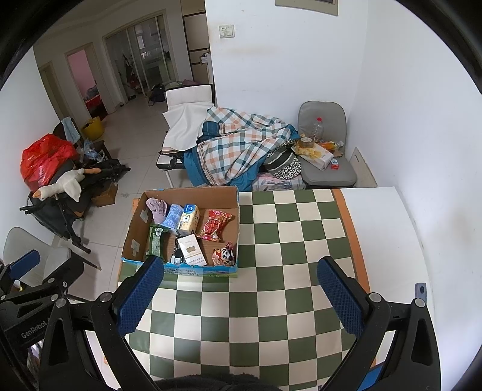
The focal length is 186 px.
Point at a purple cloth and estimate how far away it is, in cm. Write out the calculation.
Pixel: (156, 208)
Endpoints: (153, 197), (164, 221)
Apparent size = sqrt((164 - 153)^2 + (221 - 197)^2) = 26 px
Actual size ≈ 8.7 cm
Distance = focal length * actual size / apparent size = 186 * 8.7 / 26 = 62.2 cm
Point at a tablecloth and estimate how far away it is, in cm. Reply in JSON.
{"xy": [271, 316], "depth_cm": 44.2}
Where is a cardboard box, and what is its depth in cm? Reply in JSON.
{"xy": [232, 208], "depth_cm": 64.9}
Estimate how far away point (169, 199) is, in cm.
61.8
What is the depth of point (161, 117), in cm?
269.8
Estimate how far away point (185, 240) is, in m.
0.54
